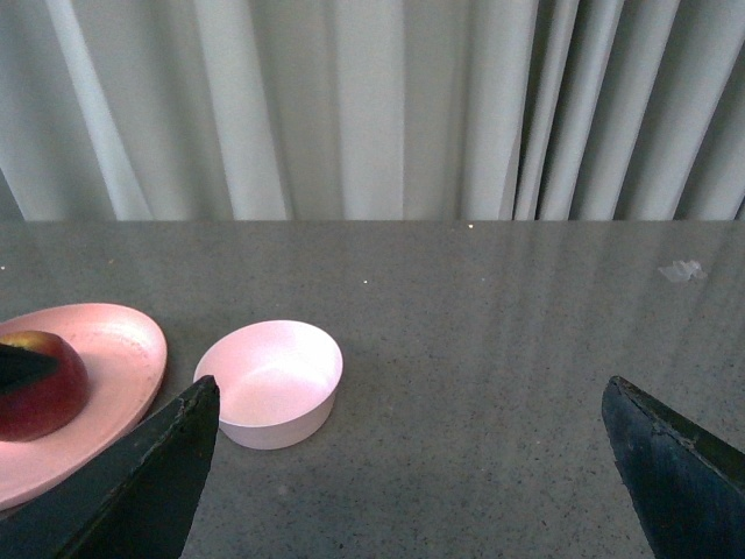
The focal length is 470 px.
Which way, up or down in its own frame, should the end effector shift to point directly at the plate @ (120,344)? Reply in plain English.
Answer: It's down in the gripper's frame.
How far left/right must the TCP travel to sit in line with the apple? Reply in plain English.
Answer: 26.6 centimeters to the left, approximately.
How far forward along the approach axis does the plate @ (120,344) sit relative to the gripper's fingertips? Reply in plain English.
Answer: 29.4 centimeters forward.
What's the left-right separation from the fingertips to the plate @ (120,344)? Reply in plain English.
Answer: Should be 26.3 centimeters to the left.
